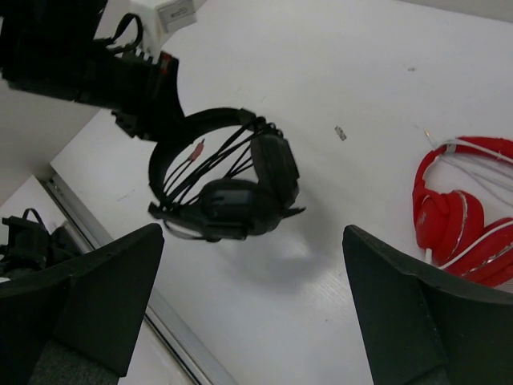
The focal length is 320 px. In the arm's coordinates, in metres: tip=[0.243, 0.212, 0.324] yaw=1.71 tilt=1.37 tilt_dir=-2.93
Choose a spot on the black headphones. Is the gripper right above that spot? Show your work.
Black headphones: pixel (232, 208)
Where the gripper would land: (335, 311)
Gap right in the picture: about -0.067 m
Gap up in the picture: about 0.074 m
Picture right, in the arm's axes = (cos(yaw), sin(yaw)) = (cos(1.71), sin(1.71)) = (-0.139, 0.990)
Picture up, in the arm's axes = (-sin(yaw), cos(yaw)) = (-0.990, -0.139)
Move = gap right * picture right + gap up * picture up = -0.067 * (-0.139, 0.990) + 0.074 * (-0.990, -0.139) = (-0.064, -0.077) m
New position = tip + move = (0.243, 0.212) + (-0.064, -0.077) = (0.179, 0.135) m
Distance to move = sqrt((-0.064)^2 + (-0.077)^2) = 0.100 m
Lined up (within 0.02 m)? 0.100 >= 0.02, so no
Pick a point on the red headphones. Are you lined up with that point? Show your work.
Red headphones: pixel (474, 252)
Where the gripper would land: (335, 311)
Gap right in the picture: about 0.158 m
Gap up in the picture: about 0.044 m
Picture right, in the arm's axes = (cos(yaw), sin(yaw)) = (cos(1.71), sin(1.71)) = (-0.139, 0.990)
Picture up, in the arm's axes = (-sin(yaw), cos(yaw)) = (-0.990, -0.139)
Move = gap right * picture right + gap up * picture up = 0.158 * (-0.139, 0.990) + 0.044 * (-0.990, -0.139) = (-0.066, 0.150) m
New position = tip + move = (0.243, 0.212) + (-0.066, 0.150) = (0.177, 0.362) m
Distance to move = sqrt((-0.066)^2 + 0.150^2) = 0.164 m
Lined up (within 0.02 m)? 0.164 >= 0.02, so no
